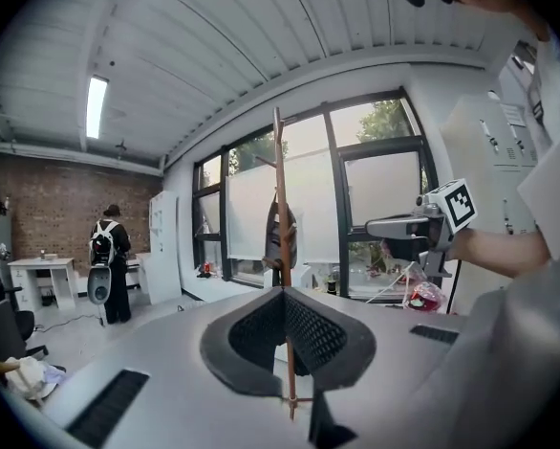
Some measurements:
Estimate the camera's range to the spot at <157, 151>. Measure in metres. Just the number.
2.33

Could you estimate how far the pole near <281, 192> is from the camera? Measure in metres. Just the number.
0.53

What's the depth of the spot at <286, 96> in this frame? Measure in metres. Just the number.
1.29

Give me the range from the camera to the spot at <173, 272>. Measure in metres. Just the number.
2.20

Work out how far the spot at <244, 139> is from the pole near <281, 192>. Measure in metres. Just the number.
1.95

